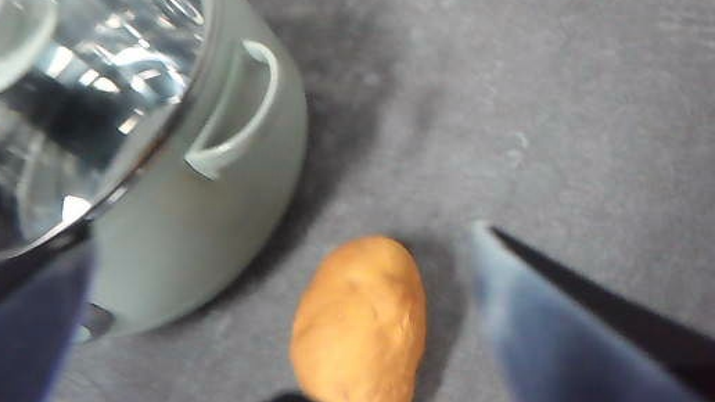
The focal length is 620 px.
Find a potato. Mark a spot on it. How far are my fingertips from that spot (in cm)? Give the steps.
Where the fingertips would meet: pixel (282, 233), depth ~ 13.4 cm
Potato: pixel (362, 333), depth ~ 29.2 cm
Ahead = object depth - fingertip depth = 29.2 - 13.4 = 15.8 cm
Right of the fingertips ~ 3.7 cm
Down from the fingertips ~ 7.7 cm
Total distance = sqrt(ahead**2 + right**2 + down**2) = sqrt(15.8**2 + 3.7**2 + 7.7**2) = 18.0 cm
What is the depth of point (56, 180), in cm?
46.4
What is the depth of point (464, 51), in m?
0.410
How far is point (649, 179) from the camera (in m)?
0.320
